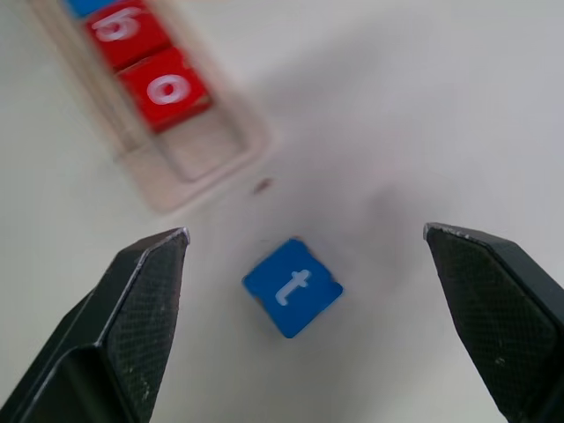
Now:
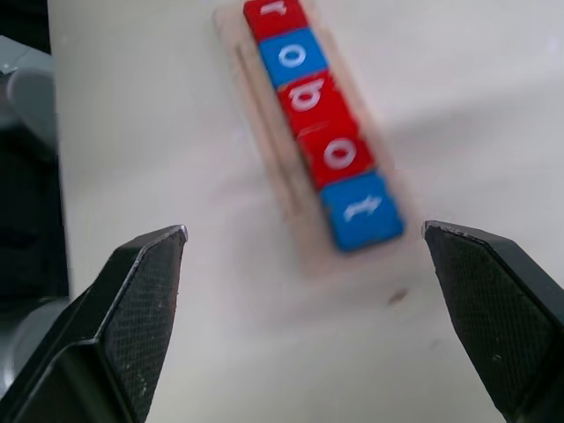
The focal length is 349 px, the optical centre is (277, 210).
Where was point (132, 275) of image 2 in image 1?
on the gripper
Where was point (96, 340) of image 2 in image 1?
on the gripper
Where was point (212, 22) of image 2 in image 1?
out of view
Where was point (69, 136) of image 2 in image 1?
out of view
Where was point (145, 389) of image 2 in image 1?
on the gripper
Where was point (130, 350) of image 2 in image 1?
on the gripper
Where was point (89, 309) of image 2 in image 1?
on the gripper
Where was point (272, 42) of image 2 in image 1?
out of view
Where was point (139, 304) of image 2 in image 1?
on the gripper
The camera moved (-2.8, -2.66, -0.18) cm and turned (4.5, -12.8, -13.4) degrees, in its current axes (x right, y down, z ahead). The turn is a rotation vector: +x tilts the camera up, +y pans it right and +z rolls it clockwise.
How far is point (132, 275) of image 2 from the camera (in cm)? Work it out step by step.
In image 1: it moves with the camera, so can't triangulate
Depth ≈ 6.8 cm
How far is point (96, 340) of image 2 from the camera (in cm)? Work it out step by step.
In image 1: it moves with the camera, so can't triangulate
Depth ≈ 5.6 cm
